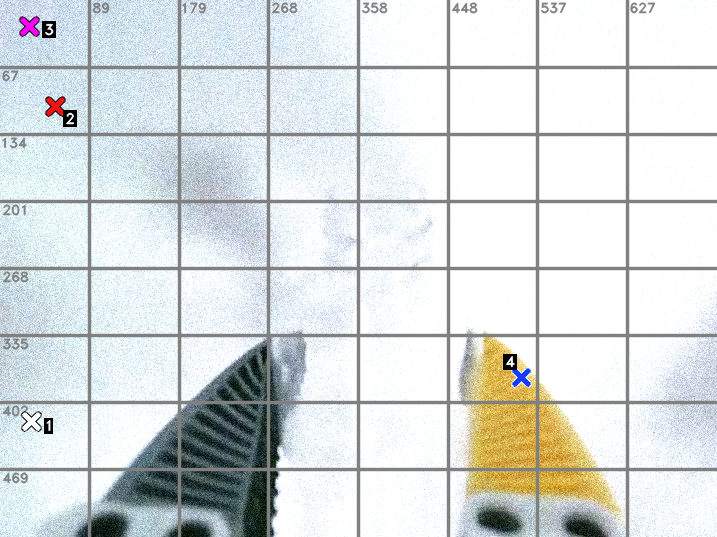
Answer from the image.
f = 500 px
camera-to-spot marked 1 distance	15 cm
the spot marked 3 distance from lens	13 cm
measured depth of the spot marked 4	11 cm
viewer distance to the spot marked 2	13 cm
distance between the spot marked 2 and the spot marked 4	13 cm
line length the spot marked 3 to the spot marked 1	11 cm
